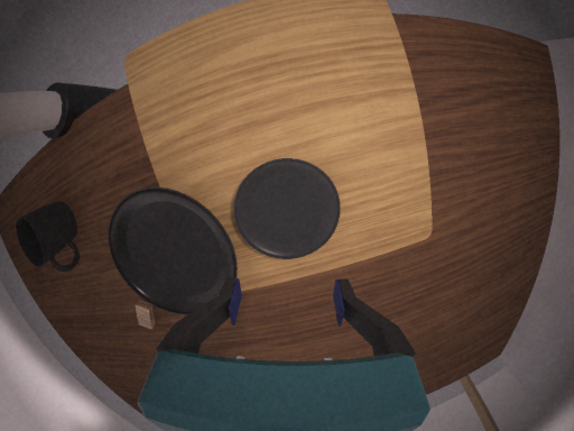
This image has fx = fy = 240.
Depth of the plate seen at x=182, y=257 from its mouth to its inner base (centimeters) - 1.8 cm
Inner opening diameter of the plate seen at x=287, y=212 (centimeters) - 12.7 cm
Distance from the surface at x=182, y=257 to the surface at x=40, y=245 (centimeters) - 23.4 cm
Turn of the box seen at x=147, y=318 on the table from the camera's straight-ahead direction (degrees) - 18 deg
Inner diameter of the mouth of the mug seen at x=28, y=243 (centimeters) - 8.3 cm
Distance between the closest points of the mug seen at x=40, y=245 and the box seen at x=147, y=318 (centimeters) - 12.5 cm
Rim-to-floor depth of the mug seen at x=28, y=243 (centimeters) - 8.8 cm
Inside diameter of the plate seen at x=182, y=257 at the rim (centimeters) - 20.2 cm
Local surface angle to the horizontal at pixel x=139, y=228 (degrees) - 0 deg
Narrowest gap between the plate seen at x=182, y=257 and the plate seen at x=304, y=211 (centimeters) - 1.5 cm
